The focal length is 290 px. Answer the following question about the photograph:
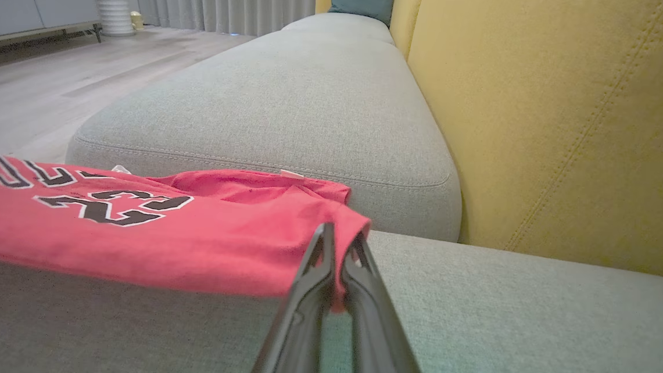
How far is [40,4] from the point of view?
186.7cm

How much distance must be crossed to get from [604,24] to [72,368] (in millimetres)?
410

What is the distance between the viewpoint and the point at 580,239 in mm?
292

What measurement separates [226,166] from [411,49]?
1.024 meters

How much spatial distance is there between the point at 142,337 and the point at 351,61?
0.727 metres

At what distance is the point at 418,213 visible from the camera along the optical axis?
0.356 m

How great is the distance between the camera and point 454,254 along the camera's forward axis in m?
0.206

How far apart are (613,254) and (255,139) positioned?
43.0 centimetres

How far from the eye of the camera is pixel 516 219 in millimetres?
322

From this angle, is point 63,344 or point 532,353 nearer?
point 63,344

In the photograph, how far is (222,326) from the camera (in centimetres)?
12.9

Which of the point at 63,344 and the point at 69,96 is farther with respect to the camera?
the point at 69,96

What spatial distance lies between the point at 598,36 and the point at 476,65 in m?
0.239

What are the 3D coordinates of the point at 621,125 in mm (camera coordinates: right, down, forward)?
(245, -53, 235)

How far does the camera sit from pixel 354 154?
0.366 metres

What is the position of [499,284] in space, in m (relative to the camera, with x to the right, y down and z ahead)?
(0.108, 0.063, 0.178)

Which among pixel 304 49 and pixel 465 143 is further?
pixel 304 49

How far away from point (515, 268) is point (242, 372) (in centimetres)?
18.8

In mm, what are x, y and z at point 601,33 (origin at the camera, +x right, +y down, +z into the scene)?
(225, -128, 235)

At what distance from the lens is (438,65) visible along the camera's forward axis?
0.682 metres

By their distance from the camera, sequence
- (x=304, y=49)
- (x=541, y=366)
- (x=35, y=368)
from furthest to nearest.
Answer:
(x=304, y=49)
(x=541, y=366)
(x=35, y=368)

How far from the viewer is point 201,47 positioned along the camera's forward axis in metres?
2.514

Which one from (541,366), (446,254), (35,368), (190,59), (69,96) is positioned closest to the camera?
(35,368)
